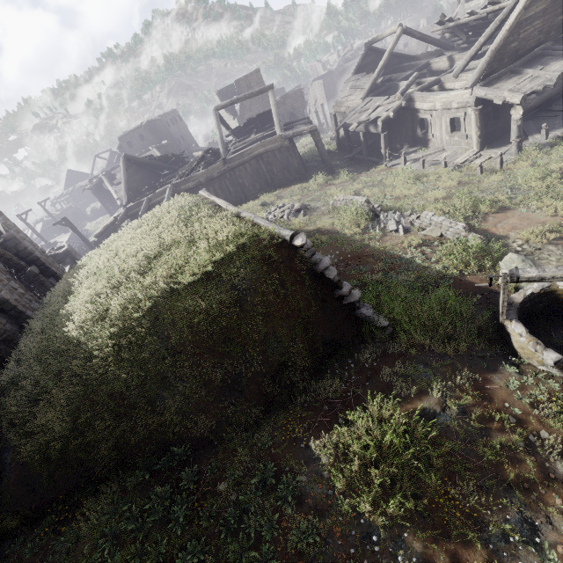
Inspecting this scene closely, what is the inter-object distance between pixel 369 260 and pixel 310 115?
196ft

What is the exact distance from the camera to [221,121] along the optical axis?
24375 millimetres

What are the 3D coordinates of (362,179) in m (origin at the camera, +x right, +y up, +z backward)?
(5.13, 6.46, -17.73)

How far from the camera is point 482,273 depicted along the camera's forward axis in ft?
25.0

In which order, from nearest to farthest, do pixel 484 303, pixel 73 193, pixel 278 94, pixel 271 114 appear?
pixel 484 303, pixel 271 114, pixel 73 193, pixel 278 94

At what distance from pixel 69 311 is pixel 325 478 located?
6316 mm

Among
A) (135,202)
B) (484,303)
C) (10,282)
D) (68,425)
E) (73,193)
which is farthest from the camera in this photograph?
(73,193)

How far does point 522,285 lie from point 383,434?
539 centimetres

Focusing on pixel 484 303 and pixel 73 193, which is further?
pixel 73 193

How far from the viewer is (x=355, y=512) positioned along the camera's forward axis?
3998mm

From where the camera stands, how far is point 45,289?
13.9 meters

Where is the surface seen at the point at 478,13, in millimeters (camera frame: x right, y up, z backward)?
(11797, 16072, -16891)

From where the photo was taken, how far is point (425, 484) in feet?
13.4

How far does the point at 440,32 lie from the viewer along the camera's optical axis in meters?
19.8

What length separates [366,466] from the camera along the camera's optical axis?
4441 mm

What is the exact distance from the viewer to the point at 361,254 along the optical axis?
10.0 m

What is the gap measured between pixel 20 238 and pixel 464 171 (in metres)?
22.5

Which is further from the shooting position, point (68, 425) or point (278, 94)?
point (278, 94)

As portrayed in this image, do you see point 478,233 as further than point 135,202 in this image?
No

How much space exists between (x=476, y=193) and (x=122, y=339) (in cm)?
1425

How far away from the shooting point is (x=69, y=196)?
185ft

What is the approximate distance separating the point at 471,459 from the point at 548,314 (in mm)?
3988

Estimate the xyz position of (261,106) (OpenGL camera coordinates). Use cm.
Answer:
(-287, 2541, -4075)
